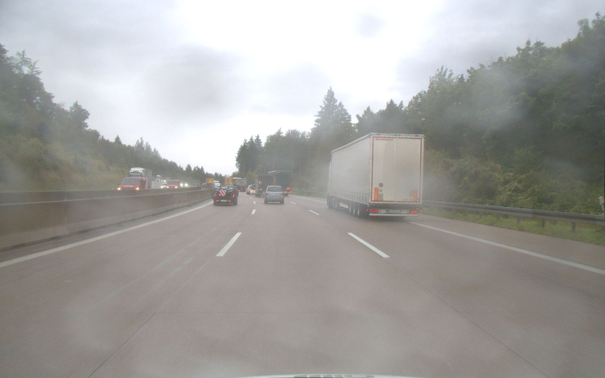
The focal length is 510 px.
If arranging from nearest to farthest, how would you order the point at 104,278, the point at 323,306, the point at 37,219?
the point at 323,306
the point at 104,278
the point at 37,219

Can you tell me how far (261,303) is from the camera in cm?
675

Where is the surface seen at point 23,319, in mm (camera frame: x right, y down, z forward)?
(-3312, 1487, 5943)

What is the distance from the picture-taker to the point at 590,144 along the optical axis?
121 feet

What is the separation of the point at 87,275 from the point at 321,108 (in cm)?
1533

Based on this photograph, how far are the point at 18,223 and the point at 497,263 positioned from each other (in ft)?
36.8

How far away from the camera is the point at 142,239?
14.8 metres

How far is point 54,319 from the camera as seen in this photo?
594 cm

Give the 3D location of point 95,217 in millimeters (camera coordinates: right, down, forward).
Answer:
(-7500, 1069, 17992)

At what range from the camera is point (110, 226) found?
62.7ft

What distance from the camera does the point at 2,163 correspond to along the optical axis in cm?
5896

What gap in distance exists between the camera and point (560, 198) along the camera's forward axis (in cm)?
2831

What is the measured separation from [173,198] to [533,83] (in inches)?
1326

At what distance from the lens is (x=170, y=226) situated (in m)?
20.1

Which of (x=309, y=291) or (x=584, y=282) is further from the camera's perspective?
(x=584, y=282)

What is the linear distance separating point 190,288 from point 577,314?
538 cm

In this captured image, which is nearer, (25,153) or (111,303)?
(111,303)

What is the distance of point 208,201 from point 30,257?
89.6 ft

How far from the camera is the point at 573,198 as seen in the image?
91.7 ft

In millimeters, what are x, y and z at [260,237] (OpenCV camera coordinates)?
(-1473, 1523, 15820)

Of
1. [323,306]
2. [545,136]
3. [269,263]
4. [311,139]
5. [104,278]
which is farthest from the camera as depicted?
[545,136]

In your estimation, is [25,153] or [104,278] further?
[25,153]

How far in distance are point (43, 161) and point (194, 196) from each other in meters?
53.4
